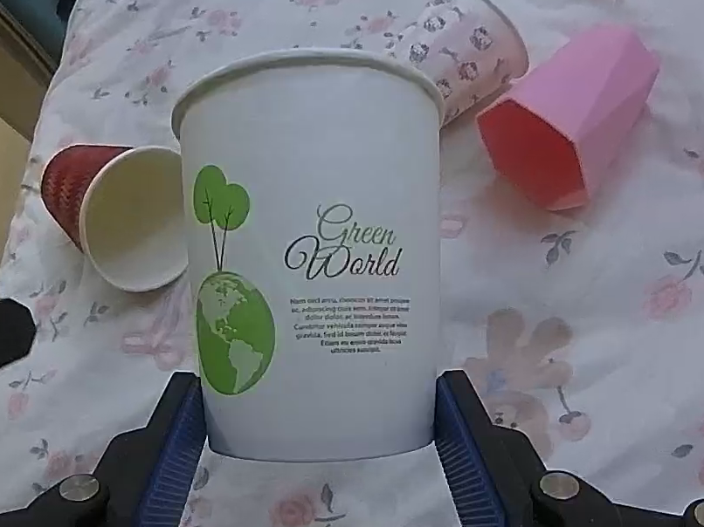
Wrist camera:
For a two-finger grasp, how wide is the white Green World cup?
=> 5.2 cm
How far does the white Green World cup extend at its longest?
=> 8.0 cm
Of the two, the pink box near column 556, row 133 and the white Green World cup, which one is farther back?
=> the pink box
